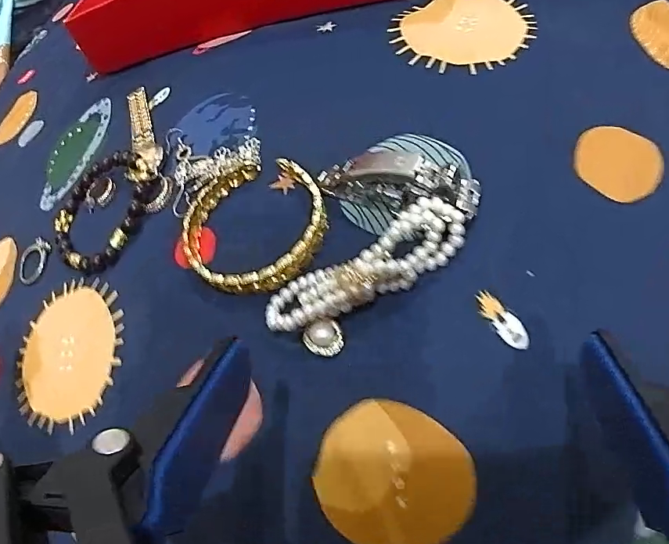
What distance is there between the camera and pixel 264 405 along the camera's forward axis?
0.154 meters

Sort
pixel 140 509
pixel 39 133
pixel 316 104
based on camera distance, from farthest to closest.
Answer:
pixel 39 133 → pixel 316 104 → pixel 140 509

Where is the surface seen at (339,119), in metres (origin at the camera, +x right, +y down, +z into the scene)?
(0.001, -0.065, 0.201)

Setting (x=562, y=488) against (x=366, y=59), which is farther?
(x=366, y=59)

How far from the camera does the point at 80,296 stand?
7.89 inches

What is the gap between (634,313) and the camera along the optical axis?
12.8cm

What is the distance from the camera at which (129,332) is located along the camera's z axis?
183mm

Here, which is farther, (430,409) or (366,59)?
(366,59)

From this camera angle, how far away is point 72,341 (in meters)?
0.190

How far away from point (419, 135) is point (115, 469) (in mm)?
159

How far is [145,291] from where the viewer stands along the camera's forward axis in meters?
0.190

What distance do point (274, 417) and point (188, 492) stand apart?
68 millimetres

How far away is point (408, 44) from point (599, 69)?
0.090m

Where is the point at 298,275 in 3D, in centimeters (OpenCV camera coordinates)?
(-1.3, 0.1, 17.2)

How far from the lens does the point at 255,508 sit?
0.455 feet

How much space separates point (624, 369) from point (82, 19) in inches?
12.54

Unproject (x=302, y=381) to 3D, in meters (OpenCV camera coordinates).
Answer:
(-0.011, 0.035, 0.154)

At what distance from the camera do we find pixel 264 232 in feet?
0.607

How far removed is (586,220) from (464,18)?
12.5 centimetres

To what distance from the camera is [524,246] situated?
150mm

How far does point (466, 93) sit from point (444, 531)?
16.4cm

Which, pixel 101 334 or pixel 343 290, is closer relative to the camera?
pixel 343 290

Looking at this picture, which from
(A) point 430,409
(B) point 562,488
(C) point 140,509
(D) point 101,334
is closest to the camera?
(C) point 140,509
